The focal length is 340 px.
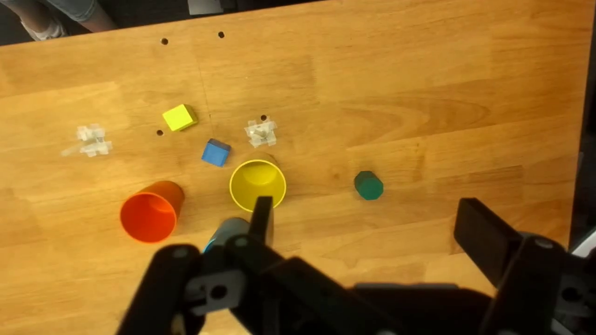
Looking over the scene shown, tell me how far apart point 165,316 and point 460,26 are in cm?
56.2

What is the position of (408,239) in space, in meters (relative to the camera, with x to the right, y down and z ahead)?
(0.193, 0.126, 0.606)

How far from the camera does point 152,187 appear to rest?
490mm

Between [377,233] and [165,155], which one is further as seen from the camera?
[377,233]

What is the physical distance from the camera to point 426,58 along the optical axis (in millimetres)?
518

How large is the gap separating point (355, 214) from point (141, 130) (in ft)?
1.215

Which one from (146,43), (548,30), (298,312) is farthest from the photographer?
(548,30)

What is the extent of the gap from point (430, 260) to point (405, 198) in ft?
0.444

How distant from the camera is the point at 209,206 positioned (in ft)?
1.851

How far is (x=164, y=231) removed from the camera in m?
0.501

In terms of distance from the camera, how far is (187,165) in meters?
0.542

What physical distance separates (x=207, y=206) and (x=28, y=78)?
1.031ft

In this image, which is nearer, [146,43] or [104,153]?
[146,43]

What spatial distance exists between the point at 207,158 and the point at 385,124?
282 mm

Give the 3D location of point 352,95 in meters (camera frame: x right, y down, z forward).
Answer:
(0.082, -0.114, 0.526)

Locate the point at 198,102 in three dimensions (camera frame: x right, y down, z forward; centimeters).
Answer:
(-15.1, -10.1, 51.4)

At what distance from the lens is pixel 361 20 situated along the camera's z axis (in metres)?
0.496

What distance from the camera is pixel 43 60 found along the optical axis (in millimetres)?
484

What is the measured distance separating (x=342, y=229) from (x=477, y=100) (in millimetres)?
301

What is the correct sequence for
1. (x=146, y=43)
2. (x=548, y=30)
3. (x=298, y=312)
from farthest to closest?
1. (x=548, y=30)
2. (x=146, y=43)
3. (x=298, y=312)

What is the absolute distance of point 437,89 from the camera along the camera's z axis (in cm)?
53.3

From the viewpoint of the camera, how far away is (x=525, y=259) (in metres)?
0.100
